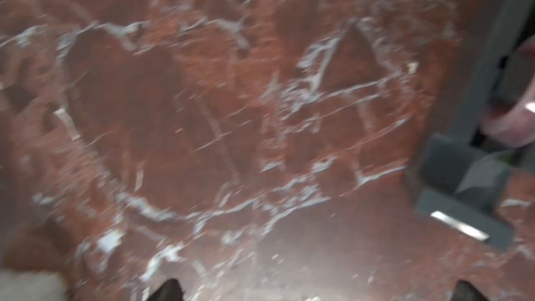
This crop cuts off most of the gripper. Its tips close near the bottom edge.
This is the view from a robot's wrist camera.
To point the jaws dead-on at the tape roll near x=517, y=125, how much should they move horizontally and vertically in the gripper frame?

3.3 inches right, 1.1 inches up

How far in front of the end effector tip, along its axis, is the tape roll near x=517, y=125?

around 2.0 inches

